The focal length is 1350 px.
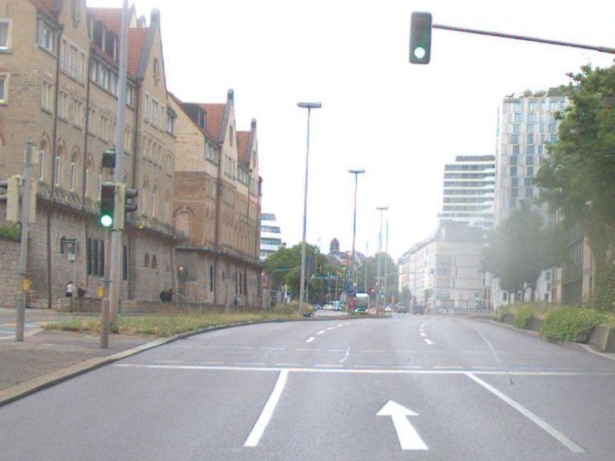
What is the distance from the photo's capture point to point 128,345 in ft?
91.0

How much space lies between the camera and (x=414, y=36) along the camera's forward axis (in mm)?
26604

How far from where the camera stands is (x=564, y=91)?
45.1 m

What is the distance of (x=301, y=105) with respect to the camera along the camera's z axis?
78608 millimetres

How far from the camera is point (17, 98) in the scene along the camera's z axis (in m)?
78.6

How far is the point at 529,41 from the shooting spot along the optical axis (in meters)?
26.8

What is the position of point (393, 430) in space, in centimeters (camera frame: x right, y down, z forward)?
(86, 191, 1340)

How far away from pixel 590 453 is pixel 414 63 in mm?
15759

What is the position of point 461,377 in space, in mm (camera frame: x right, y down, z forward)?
(2376, 2155, 20609)

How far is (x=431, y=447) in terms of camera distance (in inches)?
476

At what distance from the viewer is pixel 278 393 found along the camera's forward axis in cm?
1760

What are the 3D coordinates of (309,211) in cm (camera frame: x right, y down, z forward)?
(14, -104, 7868)

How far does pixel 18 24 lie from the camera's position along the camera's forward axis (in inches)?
3102
